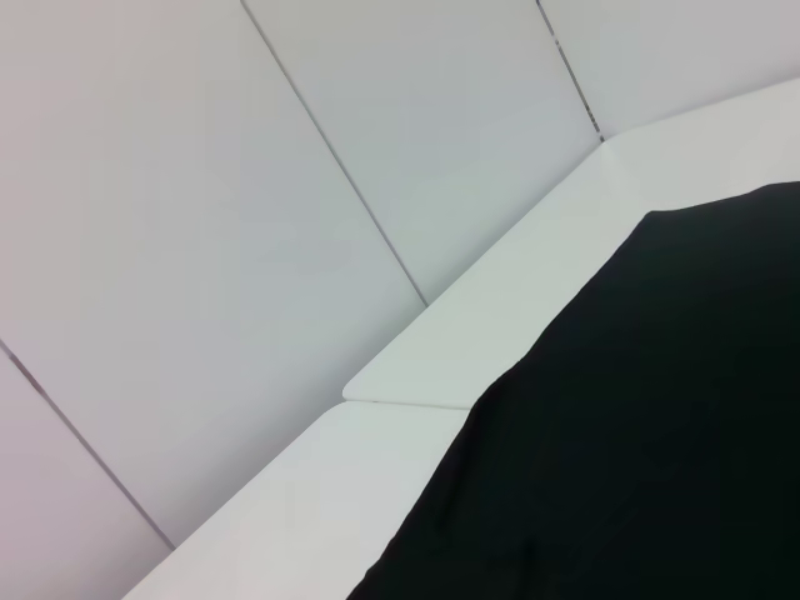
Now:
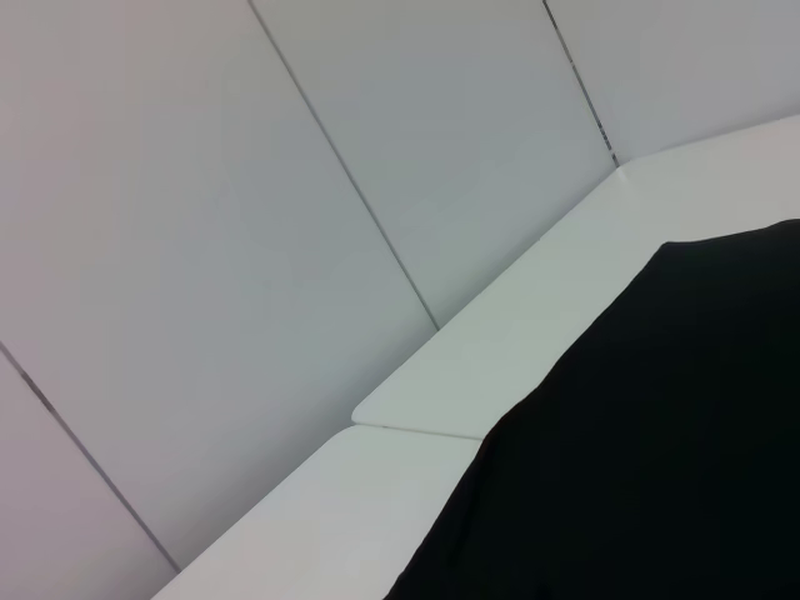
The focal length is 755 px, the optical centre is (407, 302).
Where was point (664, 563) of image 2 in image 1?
[647, 516]
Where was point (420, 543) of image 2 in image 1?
[410, 509]
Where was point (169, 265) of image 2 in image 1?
[155, 246]
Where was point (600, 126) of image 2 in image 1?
[585, 102]
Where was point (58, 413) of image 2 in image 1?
[48, 394]
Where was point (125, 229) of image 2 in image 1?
[110, 210]
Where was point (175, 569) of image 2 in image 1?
[169, 546]
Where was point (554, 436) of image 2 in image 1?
[540, 403]
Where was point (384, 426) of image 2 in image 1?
[374, 402]
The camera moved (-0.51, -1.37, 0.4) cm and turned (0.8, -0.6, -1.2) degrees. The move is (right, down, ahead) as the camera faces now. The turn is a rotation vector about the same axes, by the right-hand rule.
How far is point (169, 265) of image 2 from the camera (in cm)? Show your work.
Same point in image 1: (155, 246)
Lens distortion: small
With the camera's turn undone = (155, 246) rotated by (-0.8, 0.6, 1.2) degrees = (165, 252)
Parallax in y = 252 - 265 = -13 px
Pixels from centre = 252 - 302 = -50 px
Depth = (focal length × move down - pixels from centre × move ahead) / parallax = (755 × (-1.37) - (-50) × 0.4) / (-13) = (-1034.35 - (-20)) / (-13) = -1014.35 / (-13) = 78.0 cm
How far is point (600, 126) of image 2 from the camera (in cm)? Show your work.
Same point in image 1: (585, 102)
Lens distortion: small
With the camera's turn undone = (585, 102) rotated by (-0.8, 0.6, 1.2) degrees = (597, 117)
Parallax in y = 117 - 126 = -9 px, too small to triangulate
Estimated depth ≈ 108.9 cm
